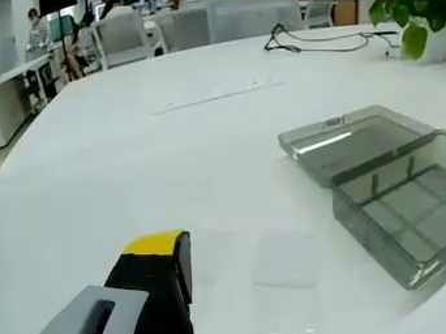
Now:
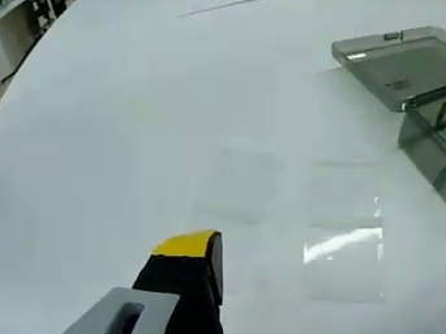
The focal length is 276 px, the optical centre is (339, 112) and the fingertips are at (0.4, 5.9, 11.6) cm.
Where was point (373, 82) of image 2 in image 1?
[310, 166]
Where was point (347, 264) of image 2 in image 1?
[286, 316]
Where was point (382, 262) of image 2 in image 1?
[316, 314]
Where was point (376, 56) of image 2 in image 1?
[318, 142]
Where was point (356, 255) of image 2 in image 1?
[294, 309]
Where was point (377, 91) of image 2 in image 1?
[312, 174]
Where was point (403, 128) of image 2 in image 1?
[334, 204]
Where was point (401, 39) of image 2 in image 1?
[343, 123]
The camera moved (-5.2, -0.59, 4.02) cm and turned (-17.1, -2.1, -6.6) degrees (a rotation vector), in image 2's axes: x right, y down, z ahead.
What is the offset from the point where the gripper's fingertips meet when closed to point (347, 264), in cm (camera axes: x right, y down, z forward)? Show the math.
In image 1: (286, 316)
Lens distortion: too large to triangulate
Depth ≈ 15.6 cm
Right of the camera ≈ 0.5 cm
Down from the camera ≈ 9.6 cm
From the fingertips = (right, down, depth) - fingertips = (0.5, 9.6, 15.6) - (0.4, 5.9, 11.6) = (0.1, 3.7, 4.0) cm
Between the fingers? no
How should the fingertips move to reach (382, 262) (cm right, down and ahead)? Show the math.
In image 1: (316, 314)
Lens distortion: too large to triangulate
Depth ≈ 15.7 cm
Right of the camera ≈ 2.8 cm
Down from the camera ≈ 9.6 cm
From the fingertips = (right, down, depth) - fingertips = (2.8, 9.6, 15.7) - (0.4, 5.9, 11.6) = (2.4, 3.7, 4.1) cm
Between the fingers? no
